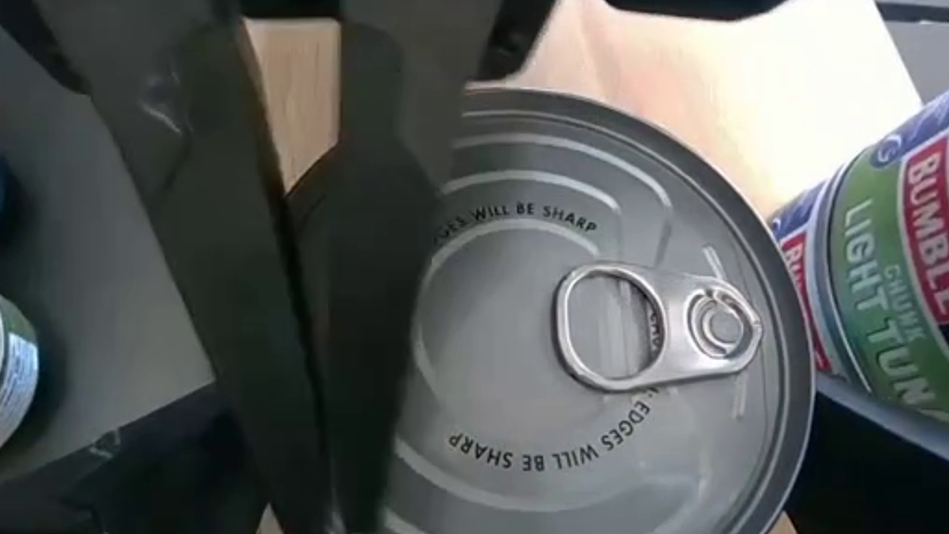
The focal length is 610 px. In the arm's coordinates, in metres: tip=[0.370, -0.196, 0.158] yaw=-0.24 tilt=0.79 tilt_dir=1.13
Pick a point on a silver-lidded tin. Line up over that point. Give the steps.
Silver-lidded tin: pixel (597, 342)
Spot straight below the gripper: (531, 390)
Error right in the image ≈ 0.004 m
Error up in the image ≈ 0.003 m
Image right, in the arm's axes = (cos(yaw), sin(yaw)) = (cos(-0.24), sin(-0.24)) = (0.971, -0.238)
Image up, in the arm's axes = (-sin(yaw), cos(yaw)) = (0.238, 0.971)
Move = error right × image right + error up × image up = 0.004 × (0.971, -0.238) + 0.003 × (0.238, 0.971) = (0.005, 0.002) m
New position = tip + move = (0.370, -0.196) + (0.005, 0.002) = (0.375, -0.194) m
Distance to move = √(0.005² + 0.002²) = 0.005 m
Lined up already (within 0.02 m)? 0.005 < 0.02, so yes
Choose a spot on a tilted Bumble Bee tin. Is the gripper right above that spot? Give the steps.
Tilted Bumble Bee tin: pixel (948, 271)
Spot straight below the gripper: (531, 390)
Error right in the image ≈ 0.055 m
Error up in the image ≈ 0.011 m
Image right, in the arm's axes = (cos(yaw), sin(yaw)) = (cos(-0.24), sin(-0.24)) = (0.971, -0.238)
Image up, in the arm's axes = (-sin(yaw), cos(yaw)) = (0.238, 0.971)
Move = error right × image right + error up × image up = 0.055 × (0.971, -0.238) + 0.011 × (0.238, 0.971) = (0.056, -0.002) m
New position = tip + move = (0.370, -0.196) + (0.056, -0.002) = (0.426, -0.198) m
Distance to move = √(0.056² + (-0.002)²) = 0.056 m
Lined up (within 0.02 m)? 0.056 ≥ 0.02, so no
